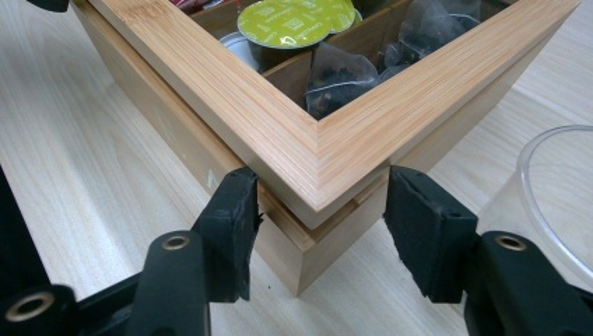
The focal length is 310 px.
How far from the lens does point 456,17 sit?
19.8cm

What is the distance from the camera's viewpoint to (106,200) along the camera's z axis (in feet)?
0.634

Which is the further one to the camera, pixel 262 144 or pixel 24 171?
pixel 24 171

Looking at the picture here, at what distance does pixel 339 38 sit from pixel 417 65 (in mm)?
78

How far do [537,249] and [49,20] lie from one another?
413 mm

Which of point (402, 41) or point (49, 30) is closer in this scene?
point (402, 41)

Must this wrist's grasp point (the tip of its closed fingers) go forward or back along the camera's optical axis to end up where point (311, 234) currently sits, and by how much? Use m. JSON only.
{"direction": "back", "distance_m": 0.020}

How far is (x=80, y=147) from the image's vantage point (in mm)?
215

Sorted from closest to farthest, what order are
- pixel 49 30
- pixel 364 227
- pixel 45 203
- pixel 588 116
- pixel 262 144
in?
1. pixel 262 144
2. pixel 364 227
3. pixel 45 203
4. pixel 588 116
5. pixel 49 30

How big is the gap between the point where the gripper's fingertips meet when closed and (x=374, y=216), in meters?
0.065

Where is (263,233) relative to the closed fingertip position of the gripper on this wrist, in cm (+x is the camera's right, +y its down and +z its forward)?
(-2.2, 1.9, 0.9)

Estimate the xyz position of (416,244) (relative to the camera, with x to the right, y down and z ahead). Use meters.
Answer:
(0.030, 0.019, 0.077)

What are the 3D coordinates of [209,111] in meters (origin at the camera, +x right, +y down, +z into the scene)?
(-0.026, -0.017, 0.089)

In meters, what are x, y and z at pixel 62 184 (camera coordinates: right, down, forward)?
(-0.154, 0.011, 0.199)

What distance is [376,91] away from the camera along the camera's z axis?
0.096m

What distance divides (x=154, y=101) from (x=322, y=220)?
0.124 metres

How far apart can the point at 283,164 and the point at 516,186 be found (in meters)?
0.085

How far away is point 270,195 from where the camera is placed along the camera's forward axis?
0.308 feet

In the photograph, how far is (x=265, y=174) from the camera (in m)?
0.084

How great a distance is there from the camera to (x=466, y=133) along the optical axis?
225 millimetres

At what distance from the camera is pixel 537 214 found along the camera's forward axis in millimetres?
95

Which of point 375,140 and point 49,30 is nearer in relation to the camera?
point 375,140

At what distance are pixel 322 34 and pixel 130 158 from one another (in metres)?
0.153

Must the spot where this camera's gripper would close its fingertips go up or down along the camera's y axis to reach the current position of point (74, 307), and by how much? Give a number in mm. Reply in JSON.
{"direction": "down", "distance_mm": 19}

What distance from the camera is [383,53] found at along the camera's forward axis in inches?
8.51

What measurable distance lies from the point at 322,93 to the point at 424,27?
7.9 cm

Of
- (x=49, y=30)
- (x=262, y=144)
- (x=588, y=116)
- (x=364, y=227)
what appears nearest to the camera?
(x=262, y=144)
